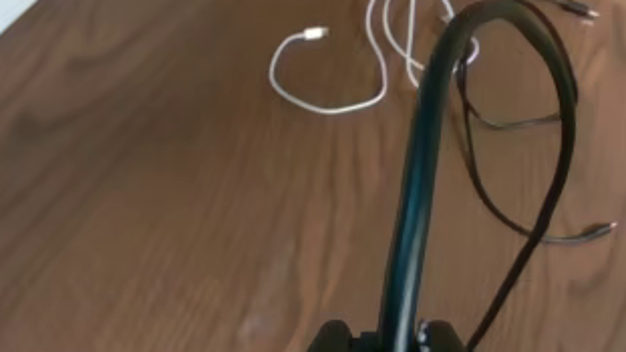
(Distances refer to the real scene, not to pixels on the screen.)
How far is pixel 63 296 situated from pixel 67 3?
28.7cm

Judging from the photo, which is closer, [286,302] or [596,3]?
[286,302]

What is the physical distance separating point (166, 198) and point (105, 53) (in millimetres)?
159

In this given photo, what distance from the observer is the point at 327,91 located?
2.002 ft

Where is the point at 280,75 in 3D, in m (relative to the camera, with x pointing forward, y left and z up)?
(0.613, 0.028, 0.095)

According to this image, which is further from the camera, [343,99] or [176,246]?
[343,99]

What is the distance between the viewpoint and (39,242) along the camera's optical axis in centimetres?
49.9

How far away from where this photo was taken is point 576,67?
677mm

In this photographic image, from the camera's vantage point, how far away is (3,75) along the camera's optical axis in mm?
570

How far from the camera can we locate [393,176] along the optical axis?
57.0cm

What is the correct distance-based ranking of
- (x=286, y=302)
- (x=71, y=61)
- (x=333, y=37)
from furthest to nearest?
1. (x=333, y=37)
2. (x=71, y=61)
3. (x=286, y=302)

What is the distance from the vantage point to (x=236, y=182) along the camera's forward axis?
546 millimetres

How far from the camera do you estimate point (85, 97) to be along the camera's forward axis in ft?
1.87

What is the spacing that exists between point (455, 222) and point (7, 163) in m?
0.36

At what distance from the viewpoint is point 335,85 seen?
0.61 m

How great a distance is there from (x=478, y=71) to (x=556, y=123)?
0.311 feet

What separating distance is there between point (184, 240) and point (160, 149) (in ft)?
0.28

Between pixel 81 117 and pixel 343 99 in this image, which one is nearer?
pixel 81 117

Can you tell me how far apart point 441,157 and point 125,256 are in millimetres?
277

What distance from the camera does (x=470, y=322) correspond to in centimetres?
50.7

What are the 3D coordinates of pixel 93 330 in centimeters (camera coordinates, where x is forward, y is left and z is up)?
(47.0, 14.6, -10.4)

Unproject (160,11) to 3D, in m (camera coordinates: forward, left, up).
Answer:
(0.633, 0.143, 0.158)

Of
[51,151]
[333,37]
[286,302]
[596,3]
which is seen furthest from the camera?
[596,3]
